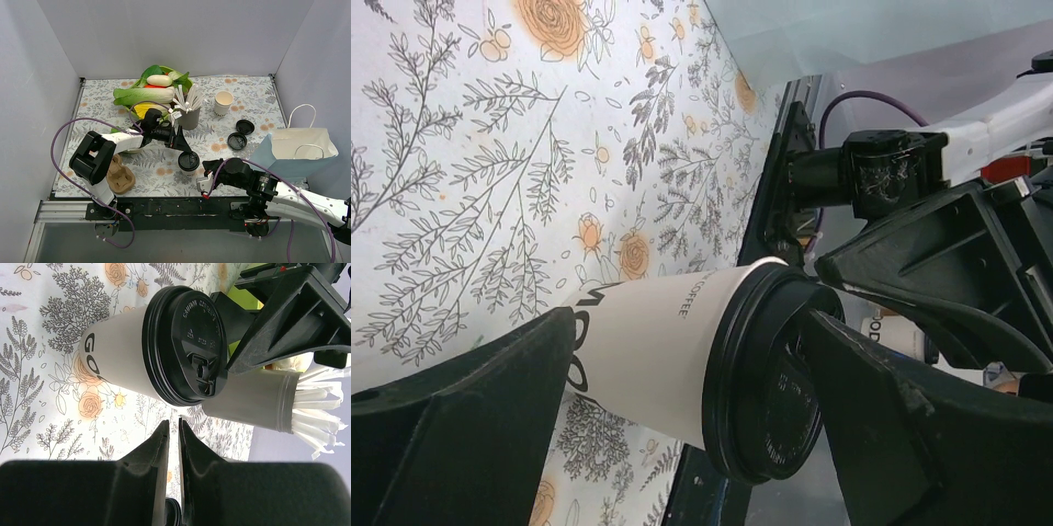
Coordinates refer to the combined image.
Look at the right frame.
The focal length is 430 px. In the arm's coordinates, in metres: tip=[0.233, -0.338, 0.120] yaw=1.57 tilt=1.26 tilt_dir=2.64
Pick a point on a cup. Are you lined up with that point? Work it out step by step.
Cup: at (660, 350)
Going straight down, the gripper lands at: (689, 319)
Error right in the image ≈ 0.005 m (measured in the arm's xy plane; from this camera angle, the point appears left of the landing spot)
Error up in the image ≈ -0.012 m
Image right, in the arm's axes = (cos(yaw), sin(yaw)) = (cos(1.57), sin(1.57)) = (0.001, 1.000)
Image up, in the arm's axes = (-sin(yaw), cos(yaw)) = (-1.000, 0.001)
Move = error right · image right + error up · image up = 0.005 · (0.001, 1.000) + (-0.012) · (-1.000, 0.001) = (0.012, 0.005) m
New position = tip + move = (0.233, -0.338) + (0.012, 0.005) = (0.245, -0.333) m
Length of the move = √(0.012² + 0.005²) = 0.013 m
Lined up (within 0.02 m)? 0.013 < 0.02, so yes
